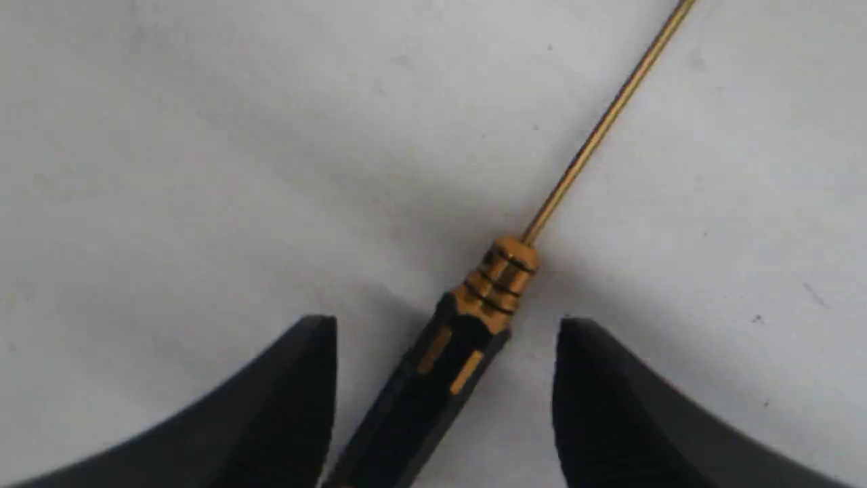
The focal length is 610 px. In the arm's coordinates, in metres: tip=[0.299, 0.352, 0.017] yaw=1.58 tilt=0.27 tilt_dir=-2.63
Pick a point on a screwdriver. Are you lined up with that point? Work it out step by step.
Screwdriver: at (467, 339)
Going straight down, the gripper lands at: (455, 331)
Gap right in the image: about 0.003 m
Gap up in the image: about -0.002 m
Image right, in the arm's axes = (cos(yaw), sin(yaw)) = (cos(1.58), sin(1.58)) = (-0.009, 1.000)
Image up, in the arm's axes = (-sin(yaw), cos(yaw)) = (-1.000, -0.009)
Move = gap right * image right + gap up * image up = 0.003 * (-0.009, 1.000) + (-0.002) * (-1.000, -0.009) = (0.002, 0.003) m
Goal = tip + move = (0.299, 0.352) + (0.002, 0.003) = (0.301, 0.355) m
Length of the move = sqrt(0.002^2 + 0.003^2) = 0.004 m
Lined up (within 0.02 m)? 0.004 < 0.02, so yes
